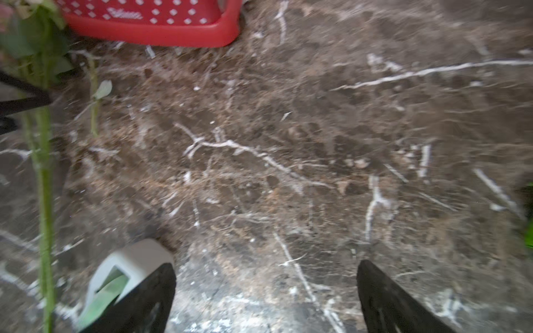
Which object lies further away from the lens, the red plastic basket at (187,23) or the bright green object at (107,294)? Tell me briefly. The red plastic basket is more distant.
